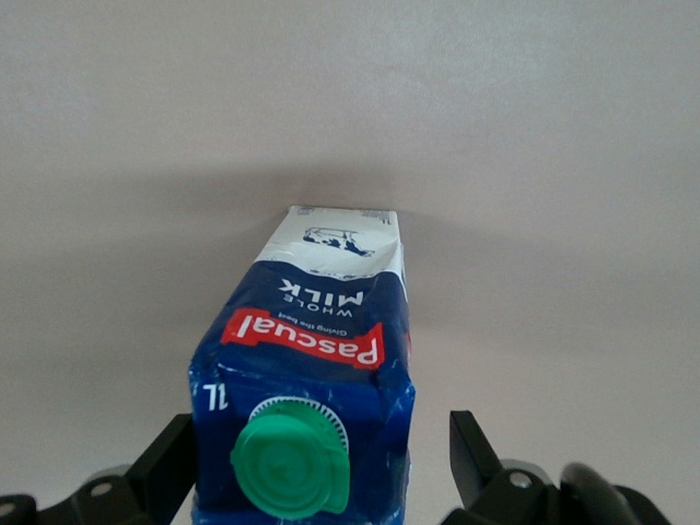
* **camera depth of point [487, 114]:** 277 millimeters
* **point [592, 219] ↔ point [166, 258] distance:** 310 millimeters
* **depth of point [592, 219]:** 298 millimeters
* **camera depth of point [677, 338]:** 328 millimeters
